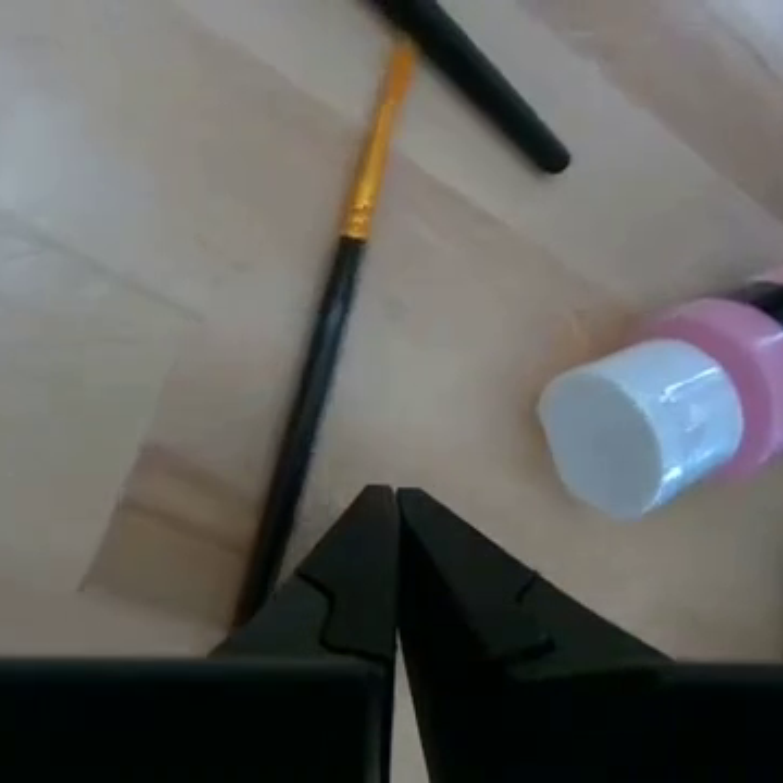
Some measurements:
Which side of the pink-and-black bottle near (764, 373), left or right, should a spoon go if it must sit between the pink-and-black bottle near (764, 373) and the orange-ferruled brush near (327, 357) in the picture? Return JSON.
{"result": "left"}
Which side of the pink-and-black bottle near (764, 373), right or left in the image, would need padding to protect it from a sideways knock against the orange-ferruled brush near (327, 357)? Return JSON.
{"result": "left"}
